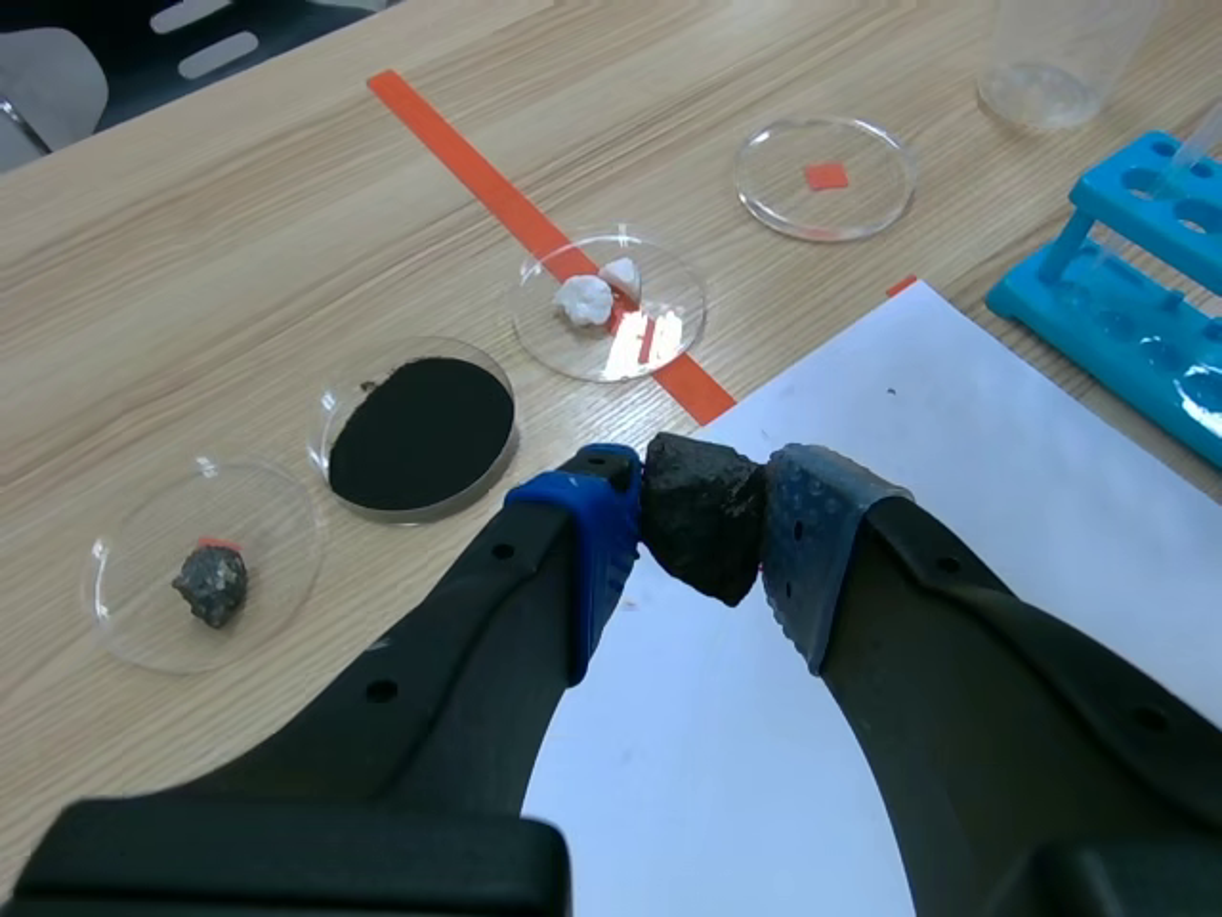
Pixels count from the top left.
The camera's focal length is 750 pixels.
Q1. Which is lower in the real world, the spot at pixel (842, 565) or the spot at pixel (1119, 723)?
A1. spot at pixel (842, 565)

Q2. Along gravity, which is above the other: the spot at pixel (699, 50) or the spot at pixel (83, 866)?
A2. spot at pixel (83, 866)

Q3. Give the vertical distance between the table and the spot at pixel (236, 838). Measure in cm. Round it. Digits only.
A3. 21

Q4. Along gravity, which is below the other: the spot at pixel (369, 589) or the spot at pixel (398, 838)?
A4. spot at pixel (369, 589)

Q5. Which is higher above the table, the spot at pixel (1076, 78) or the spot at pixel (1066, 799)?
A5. spot at pixel (1066, 799)

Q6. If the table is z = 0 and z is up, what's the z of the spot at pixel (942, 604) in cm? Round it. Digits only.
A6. 18

